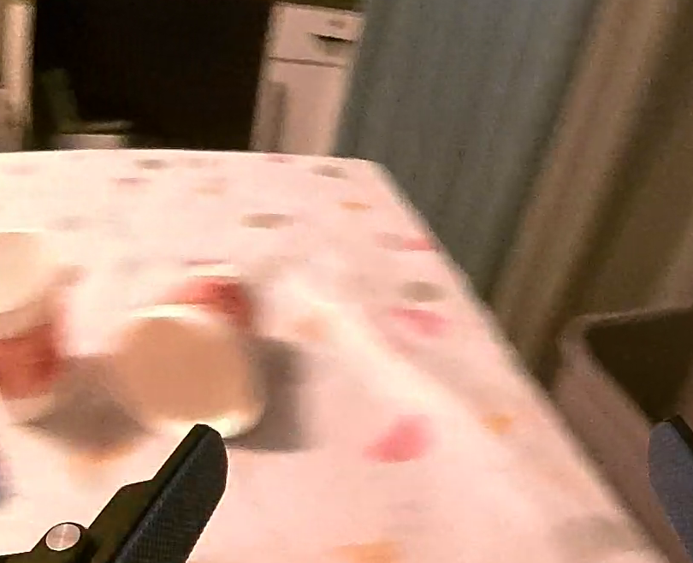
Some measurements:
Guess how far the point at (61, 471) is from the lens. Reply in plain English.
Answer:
The image puts the point at (61, 471) at a depth of 0.219 m.
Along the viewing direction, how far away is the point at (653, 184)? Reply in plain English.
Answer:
The point at (653, 184) is at a depth of 0.420 m.
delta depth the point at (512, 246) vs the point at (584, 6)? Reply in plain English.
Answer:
The depth of the point at (512, 246) exceeds that of the point at (584, 6) by 0.157 m.
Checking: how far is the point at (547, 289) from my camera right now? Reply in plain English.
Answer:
Looking through the camera, the point at (547, 289) is about 0.501 m away.
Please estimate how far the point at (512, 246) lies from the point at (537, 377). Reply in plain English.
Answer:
The distance separating the point at (512, 246) and the point at (537, 377) is roughly 0.162 m.
